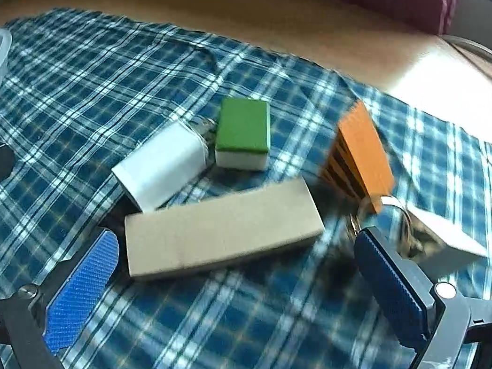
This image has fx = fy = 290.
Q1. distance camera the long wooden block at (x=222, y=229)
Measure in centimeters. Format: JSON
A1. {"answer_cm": 12.5}

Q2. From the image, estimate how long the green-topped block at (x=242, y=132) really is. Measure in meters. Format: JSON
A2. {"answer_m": 0.043}

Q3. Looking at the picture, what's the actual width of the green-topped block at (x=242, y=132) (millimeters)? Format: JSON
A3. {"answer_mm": 29}

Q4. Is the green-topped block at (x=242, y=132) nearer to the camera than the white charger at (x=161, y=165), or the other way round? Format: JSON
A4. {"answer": "white charger"}

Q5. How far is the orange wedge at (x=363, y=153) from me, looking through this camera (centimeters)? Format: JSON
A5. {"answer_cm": 14.0}

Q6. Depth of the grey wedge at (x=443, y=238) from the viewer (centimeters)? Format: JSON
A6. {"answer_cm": 9.6}

